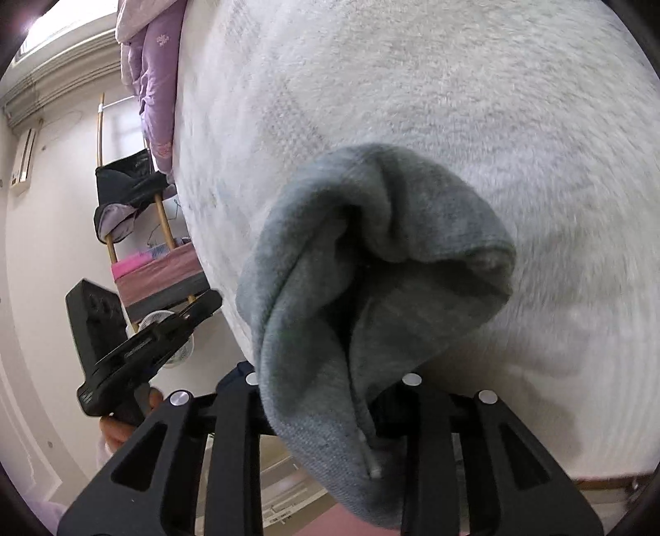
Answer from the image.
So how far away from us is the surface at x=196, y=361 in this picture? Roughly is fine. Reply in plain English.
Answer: From where the picture was taken, the surface at x=196, y=361 is about 1.7 meters away.
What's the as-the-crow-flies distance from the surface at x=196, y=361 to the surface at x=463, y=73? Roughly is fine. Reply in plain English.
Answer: distance from the surface at x=196, y=361 to the surface at x=463, y=73 is roughly 2.1 meters
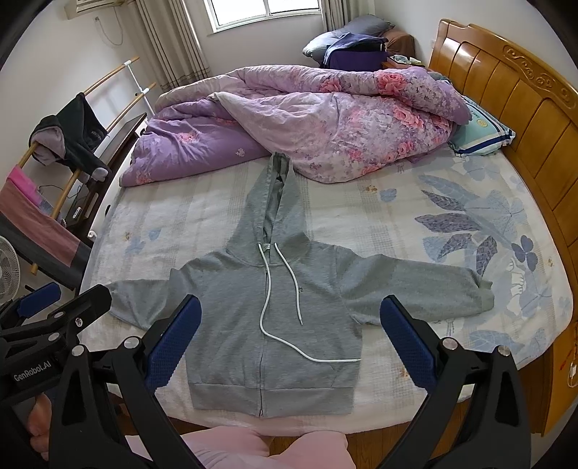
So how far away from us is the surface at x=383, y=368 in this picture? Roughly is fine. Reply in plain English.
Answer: From where the picture was taken, the surface at x=383, y=368 is about 0.4 meters away.
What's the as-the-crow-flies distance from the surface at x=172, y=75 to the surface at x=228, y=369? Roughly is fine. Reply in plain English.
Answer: distance from the surface at x=172, y=75 to the surface at x=228, y=369 is roughly 3.2 meters
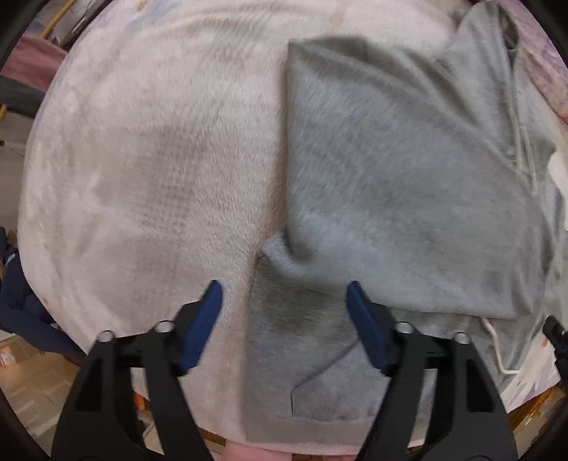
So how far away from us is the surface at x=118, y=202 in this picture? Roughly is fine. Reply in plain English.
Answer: From where the picture was taken, the surface at x=118, y=202 is about 0.2 meters away.
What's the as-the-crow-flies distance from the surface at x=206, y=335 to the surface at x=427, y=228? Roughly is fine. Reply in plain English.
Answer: distance from the surface at x=206, y=335 to the surface at x=427, y=228 is roughly 0.2 meters
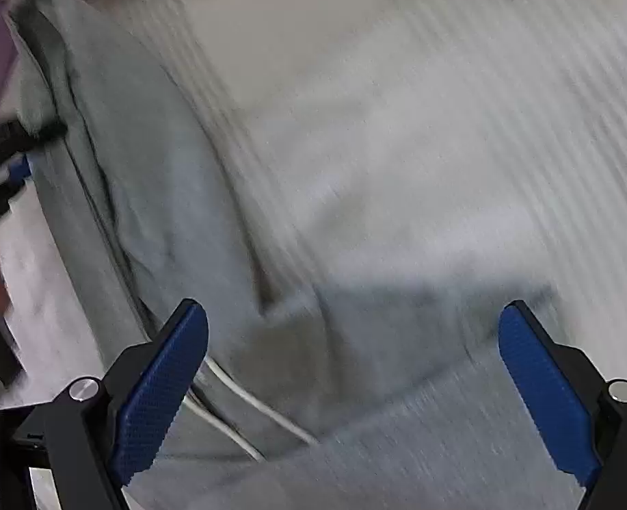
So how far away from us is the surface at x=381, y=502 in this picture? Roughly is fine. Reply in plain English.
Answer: From where the picture was taken, the surface at x=381, y=502 is about 0.3 meters away.
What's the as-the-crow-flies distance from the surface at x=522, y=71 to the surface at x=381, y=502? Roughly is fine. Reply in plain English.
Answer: distance from the surface at x=522, y=71 to the surface at x=381, y=502 is roughly 0.3 meters
